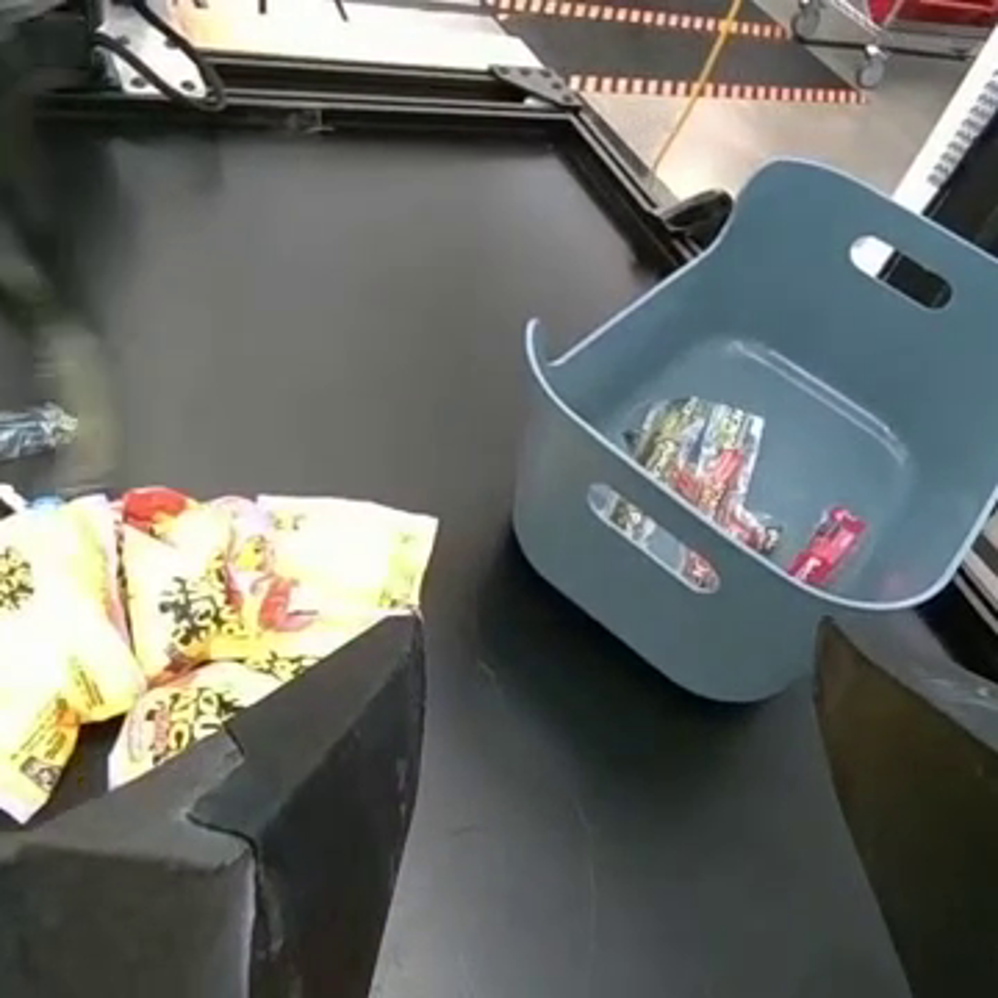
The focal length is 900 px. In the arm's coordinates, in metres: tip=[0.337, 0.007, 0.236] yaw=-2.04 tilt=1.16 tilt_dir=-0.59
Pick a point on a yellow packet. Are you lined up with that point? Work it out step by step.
Yellow packet: at (178, 716)
Going straight down, the gripper lands: below the image
Offset right in the image ≈ -0.080 m
Offset up in the image ≈ 0.091 m
Image right, in the arm's axes = (cos(yaw), sin(yaw)) = (cos(-2.04), sin(-2.04)) = (-0.452, -0.892)
Image up, in the arm's axes = (-sin(yaw), cos(yaw)) = (0.892, -0.452)
Move = offset right × image right + offset up × image up = -0.080 × (-0.452, -0.892) + 0.091 × (0.892, -0.452) = (0.117, 0.030) m
Goal = tip + move = (0.337, 0.007) + (0.117, 0.030) = (0.454, 0.037) m
Distance to move = √(0.117² + 0.030²) = 0.121 m
Lined up (within 0.02 m)? 0.121 ≥ 0.02, so no
